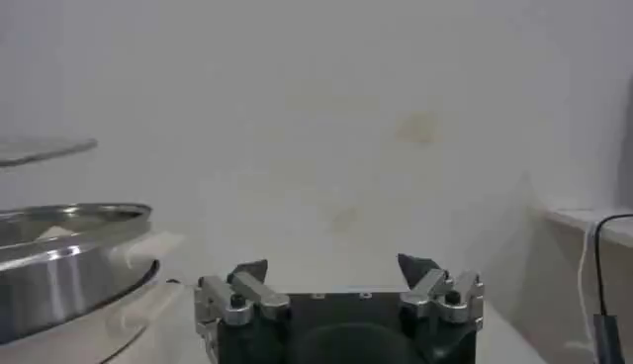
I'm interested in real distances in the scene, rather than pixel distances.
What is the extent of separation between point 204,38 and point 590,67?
2.466 ft

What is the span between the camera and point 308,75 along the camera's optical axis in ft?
2.081

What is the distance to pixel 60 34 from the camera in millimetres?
653

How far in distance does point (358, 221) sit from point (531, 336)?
450 millimetres

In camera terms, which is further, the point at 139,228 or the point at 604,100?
the point at 604,100

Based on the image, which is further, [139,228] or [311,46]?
[311,46]

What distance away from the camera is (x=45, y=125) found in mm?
688

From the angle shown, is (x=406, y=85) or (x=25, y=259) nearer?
(x=25, y=259)

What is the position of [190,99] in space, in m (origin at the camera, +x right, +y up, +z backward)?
(-0.262, 0.178, -0.655)

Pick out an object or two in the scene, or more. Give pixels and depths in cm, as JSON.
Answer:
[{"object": "lid", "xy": [40, 148], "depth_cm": 69.3}]

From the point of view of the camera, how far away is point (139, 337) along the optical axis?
1.138ft

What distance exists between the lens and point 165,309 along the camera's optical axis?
1.102 ft

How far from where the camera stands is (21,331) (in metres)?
0.249

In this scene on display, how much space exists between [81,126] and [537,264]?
3.305 feet

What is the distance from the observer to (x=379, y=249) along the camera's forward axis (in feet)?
2.218

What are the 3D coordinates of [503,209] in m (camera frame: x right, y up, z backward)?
(0.378, -0.046, -0.654)

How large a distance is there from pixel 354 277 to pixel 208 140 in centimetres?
41.9

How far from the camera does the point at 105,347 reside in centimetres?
30.2
